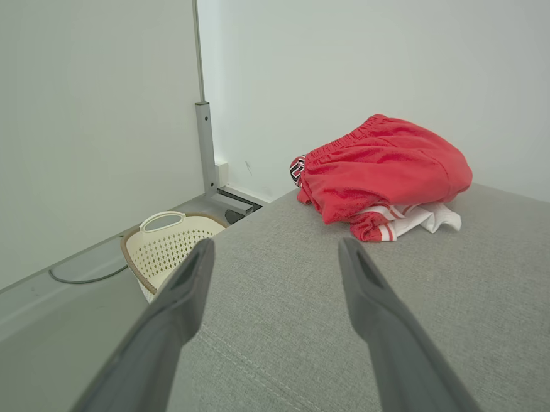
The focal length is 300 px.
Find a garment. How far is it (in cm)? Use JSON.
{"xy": [381, 173], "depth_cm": 33.0}
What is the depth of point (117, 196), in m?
0.78
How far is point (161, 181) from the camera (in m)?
0.87
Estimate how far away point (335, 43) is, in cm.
72.2
